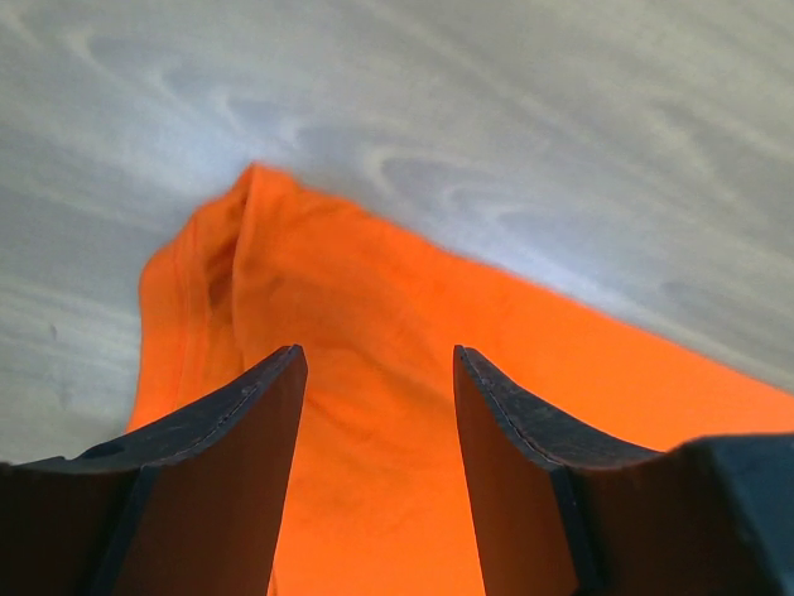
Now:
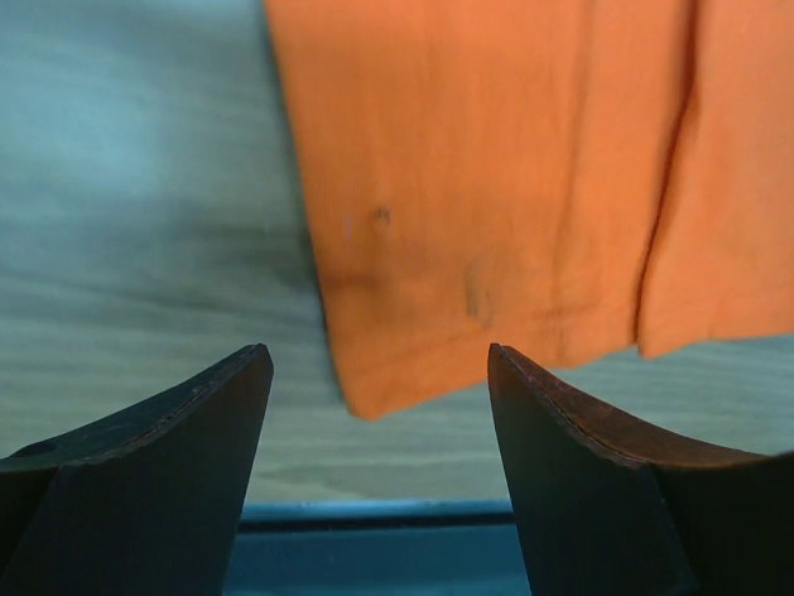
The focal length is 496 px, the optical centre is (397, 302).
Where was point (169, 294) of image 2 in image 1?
out of view
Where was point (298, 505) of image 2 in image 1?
out of view
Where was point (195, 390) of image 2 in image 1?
on the gripper
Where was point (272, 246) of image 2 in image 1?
out of view
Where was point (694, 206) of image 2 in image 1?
out of view
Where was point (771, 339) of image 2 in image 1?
out of view
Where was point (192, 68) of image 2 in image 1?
out of view
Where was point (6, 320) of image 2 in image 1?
out of view
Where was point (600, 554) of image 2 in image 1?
on the gripper
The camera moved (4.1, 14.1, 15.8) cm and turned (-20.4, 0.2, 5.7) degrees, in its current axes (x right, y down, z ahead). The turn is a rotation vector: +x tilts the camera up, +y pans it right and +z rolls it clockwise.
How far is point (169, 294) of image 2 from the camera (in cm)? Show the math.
Same point in image 1: out of view, so can't triangulate
Estimated depth ≈ 15.8 cm
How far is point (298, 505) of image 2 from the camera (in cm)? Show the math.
Same point in image 1: out of view, so can't triangulate
Estimated depth ≈ 21.8 cm
